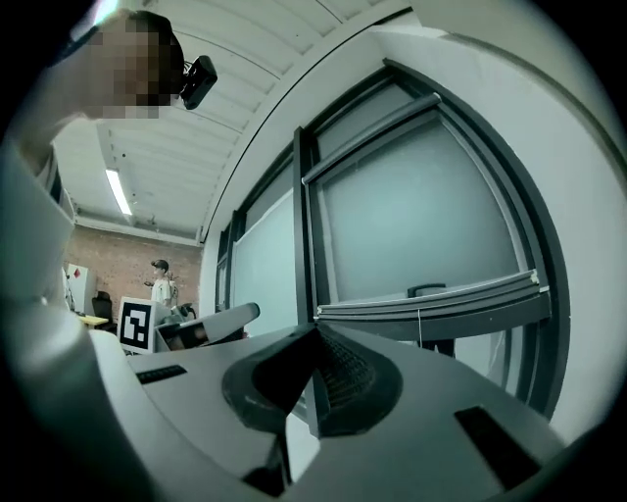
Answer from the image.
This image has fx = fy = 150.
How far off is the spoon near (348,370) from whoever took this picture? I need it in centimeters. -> not in the image
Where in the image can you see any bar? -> (431,299)
